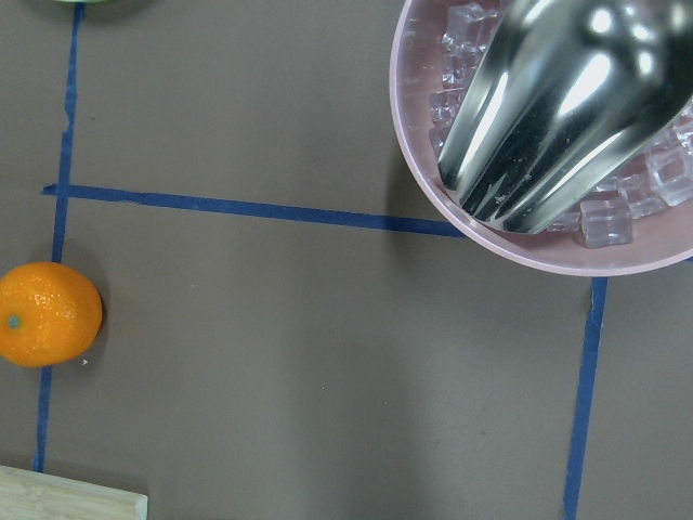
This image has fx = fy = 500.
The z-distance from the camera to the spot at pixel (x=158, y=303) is 386 millimetres.
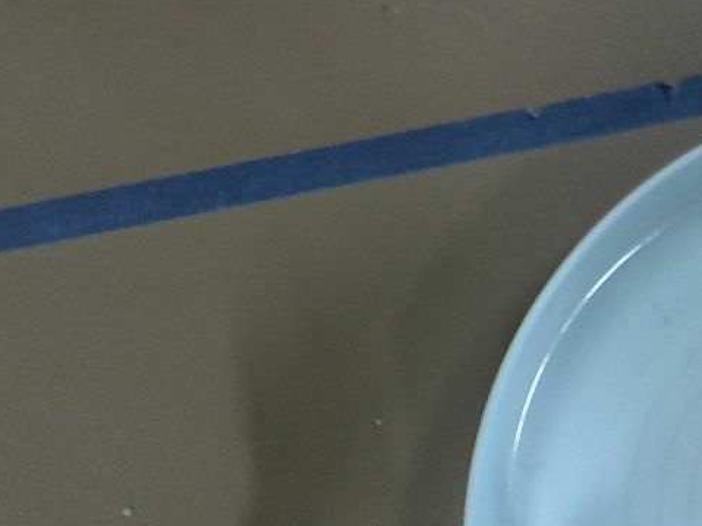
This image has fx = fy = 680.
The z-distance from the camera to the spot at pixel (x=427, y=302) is 159 millimetres.
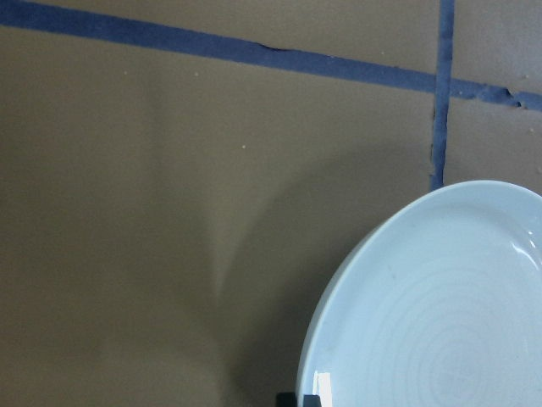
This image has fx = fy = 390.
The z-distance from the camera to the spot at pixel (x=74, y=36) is 146 millimetres.
